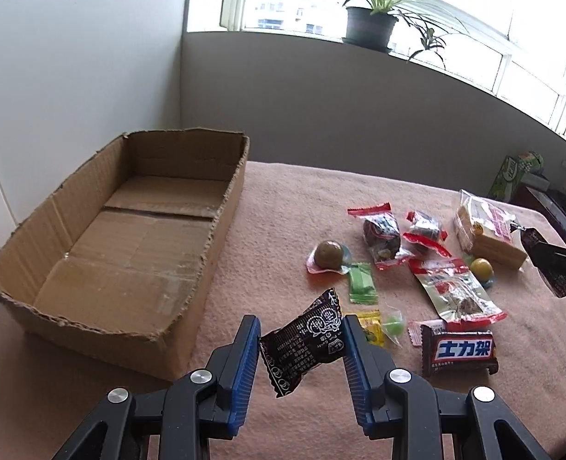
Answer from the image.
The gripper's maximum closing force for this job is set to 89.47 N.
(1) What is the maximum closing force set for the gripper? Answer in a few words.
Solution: 89.47 N
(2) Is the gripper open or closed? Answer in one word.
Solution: Open
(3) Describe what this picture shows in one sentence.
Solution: A robot gripper is over a pinkish tabletop with an open cardboard box on the left, assorted wrapped snacks on the right, and a potted plant by the window behind.
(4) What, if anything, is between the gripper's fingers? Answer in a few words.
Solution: A black packet with white markings
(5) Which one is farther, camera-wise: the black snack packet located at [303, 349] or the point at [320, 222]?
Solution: I think the point at [320, 222].
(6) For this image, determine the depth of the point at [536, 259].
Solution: It's roughly 13.4cm from the lens.
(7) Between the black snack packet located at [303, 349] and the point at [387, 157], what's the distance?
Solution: I'd say 80.8cm.
